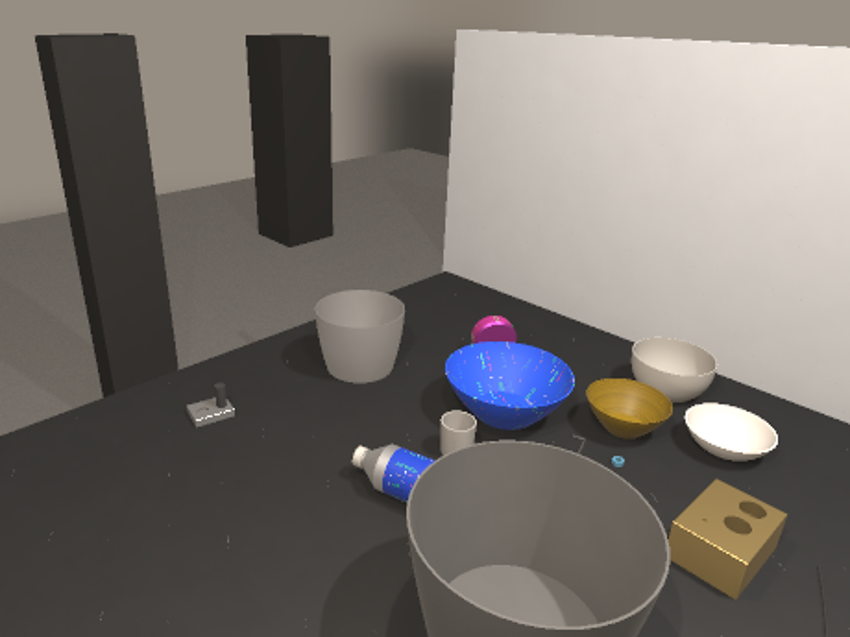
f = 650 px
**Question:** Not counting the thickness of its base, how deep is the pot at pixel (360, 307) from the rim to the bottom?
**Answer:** 12.1cm

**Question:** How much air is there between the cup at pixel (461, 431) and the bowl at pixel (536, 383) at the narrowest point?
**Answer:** 2.0cm

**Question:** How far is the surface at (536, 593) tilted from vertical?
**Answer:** 90 degrees

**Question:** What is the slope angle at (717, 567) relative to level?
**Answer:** 90 degrees

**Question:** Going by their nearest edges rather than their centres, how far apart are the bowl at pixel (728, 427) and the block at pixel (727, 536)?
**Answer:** 10.7cm

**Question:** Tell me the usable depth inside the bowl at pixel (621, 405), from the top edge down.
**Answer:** 5.0cm

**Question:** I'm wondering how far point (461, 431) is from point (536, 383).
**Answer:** 24.2cm

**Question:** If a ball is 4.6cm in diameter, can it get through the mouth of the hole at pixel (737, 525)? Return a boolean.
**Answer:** false

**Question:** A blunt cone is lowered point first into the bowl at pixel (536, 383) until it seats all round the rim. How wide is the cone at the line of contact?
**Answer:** 21.0cm

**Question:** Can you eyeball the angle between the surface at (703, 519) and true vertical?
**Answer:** 90 degrees

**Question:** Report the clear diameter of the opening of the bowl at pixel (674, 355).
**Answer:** 13.8cm

